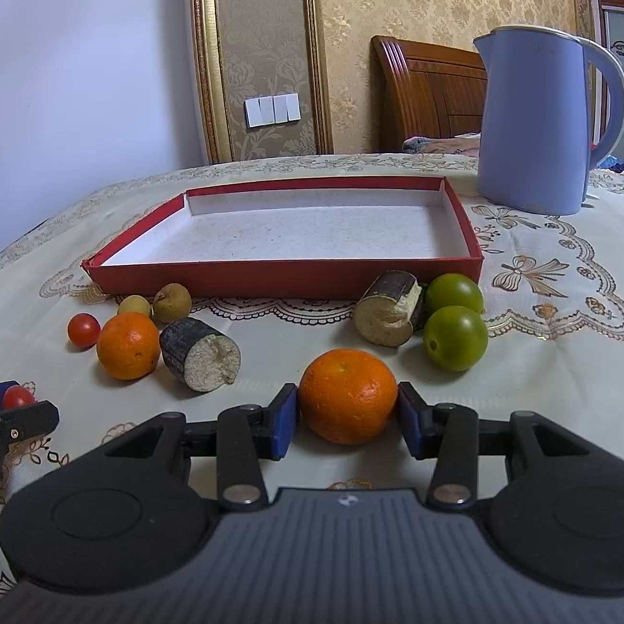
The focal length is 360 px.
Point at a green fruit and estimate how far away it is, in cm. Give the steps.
Location: (454, 332)
Endpoints: (432, 360), (478, 314)
Apparent span = √((478 - 432)² + (360 - 314)²) = 65 px
True span ≈ 3.4 cm
Depth = focal length · true span / apparent span = 360 · 3.4 / 65 = 18.8 cm
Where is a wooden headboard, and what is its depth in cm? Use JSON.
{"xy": [435, 85], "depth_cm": 119.9}
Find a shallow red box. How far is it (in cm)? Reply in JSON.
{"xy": [305, 237], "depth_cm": 33.6}
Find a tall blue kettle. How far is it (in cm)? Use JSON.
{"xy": [537, 154], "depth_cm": 35.0}
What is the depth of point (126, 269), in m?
0.246
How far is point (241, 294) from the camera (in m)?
0.253
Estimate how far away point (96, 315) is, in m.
0.254
